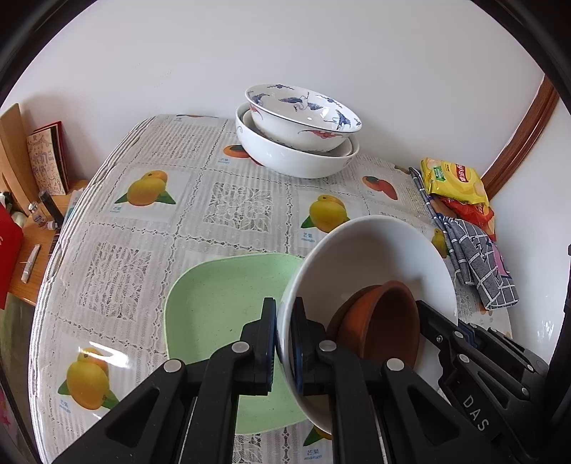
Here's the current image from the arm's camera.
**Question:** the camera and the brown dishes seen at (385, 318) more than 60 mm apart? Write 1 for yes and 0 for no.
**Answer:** 1

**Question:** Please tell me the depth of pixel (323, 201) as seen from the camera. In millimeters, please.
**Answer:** Maybe 296 mm.

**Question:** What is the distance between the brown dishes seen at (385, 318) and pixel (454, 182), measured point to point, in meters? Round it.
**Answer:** I get 0.45 m.

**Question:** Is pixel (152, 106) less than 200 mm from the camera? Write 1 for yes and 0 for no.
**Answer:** 0

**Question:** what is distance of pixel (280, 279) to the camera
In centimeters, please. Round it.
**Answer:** Around 21 cm.

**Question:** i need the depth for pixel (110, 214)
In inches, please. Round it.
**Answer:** 8 in.

